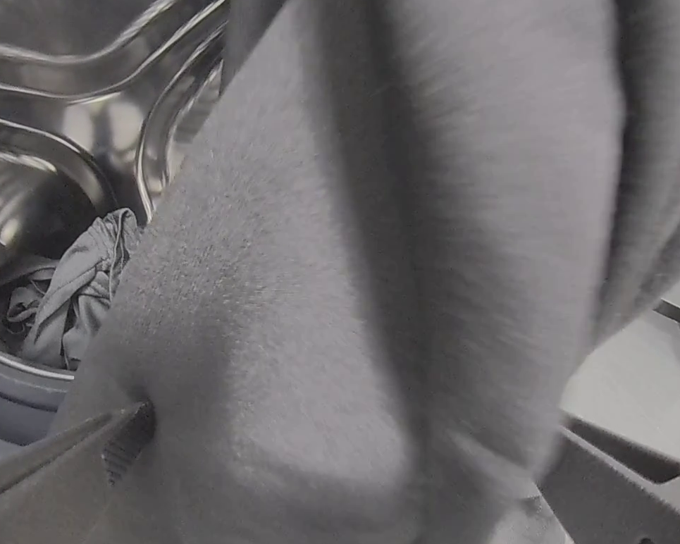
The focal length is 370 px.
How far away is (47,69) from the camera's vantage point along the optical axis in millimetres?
255

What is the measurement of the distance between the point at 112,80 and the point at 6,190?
16.8 cm

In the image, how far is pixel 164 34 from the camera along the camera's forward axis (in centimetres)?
31.9

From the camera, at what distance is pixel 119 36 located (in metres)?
0.287

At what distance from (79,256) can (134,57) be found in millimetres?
223

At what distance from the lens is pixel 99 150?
323 mm

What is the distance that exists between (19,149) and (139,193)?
5.53 inches

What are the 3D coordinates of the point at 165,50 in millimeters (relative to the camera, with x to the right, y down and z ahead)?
(-191, -239, 327)

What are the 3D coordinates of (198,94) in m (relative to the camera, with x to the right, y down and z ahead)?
(-0.168, -0.208, 0.381)

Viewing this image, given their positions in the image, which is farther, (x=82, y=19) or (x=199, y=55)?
(x=199, y=55)

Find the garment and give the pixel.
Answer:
[430,217]

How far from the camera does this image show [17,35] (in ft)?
0.732

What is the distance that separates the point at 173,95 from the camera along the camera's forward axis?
354 mm

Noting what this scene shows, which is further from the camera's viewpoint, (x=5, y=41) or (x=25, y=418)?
(x=5, y=41)

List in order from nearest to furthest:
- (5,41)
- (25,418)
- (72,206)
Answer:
1. (25,418)
2. (5,41)
3. (72,206)

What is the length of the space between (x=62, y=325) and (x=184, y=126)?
267 mm

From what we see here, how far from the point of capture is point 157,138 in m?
0.359

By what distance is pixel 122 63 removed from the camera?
30.0 centimetres
